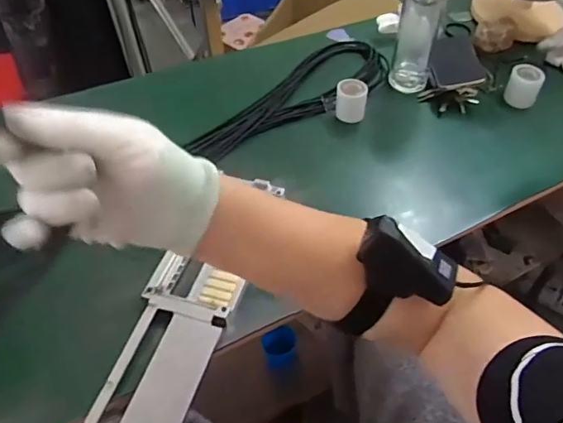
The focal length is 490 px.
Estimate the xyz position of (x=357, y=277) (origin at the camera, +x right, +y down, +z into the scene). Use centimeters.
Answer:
(5.4, 4.6, 33.9)

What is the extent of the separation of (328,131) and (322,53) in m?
0.192

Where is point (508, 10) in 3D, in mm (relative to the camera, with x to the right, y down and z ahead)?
(455, -402, 929)

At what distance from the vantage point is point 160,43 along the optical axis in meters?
2.426

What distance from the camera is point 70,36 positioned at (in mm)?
1171

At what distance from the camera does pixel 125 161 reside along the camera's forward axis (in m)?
0.305

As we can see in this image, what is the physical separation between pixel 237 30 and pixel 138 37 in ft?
2.844

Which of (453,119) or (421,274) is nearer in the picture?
(421,274)

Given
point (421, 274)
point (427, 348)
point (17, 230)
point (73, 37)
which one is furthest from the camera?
point (73, 37)

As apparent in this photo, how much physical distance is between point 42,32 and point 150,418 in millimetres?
943

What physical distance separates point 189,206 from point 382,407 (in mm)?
353

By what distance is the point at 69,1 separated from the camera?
1.117 m

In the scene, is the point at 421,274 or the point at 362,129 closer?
the point at 421,274

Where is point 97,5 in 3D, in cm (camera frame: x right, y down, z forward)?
(-40.2, -45.9, 114.6)

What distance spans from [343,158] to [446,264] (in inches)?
18.63

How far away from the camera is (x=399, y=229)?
0.314 m

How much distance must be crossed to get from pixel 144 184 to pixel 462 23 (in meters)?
0.839

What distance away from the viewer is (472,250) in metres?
1.110

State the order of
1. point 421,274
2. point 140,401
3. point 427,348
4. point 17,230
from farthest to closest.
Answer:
point 140,401, point 427,348, point 421,274, point 17,230

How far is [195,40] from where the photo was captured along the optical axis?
5.650ft

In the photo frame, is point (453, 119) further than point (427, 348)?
Yes

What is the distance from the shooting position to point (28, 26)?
1.114 m

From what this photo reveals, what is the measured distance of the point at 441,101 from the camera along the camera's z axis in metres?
0.788
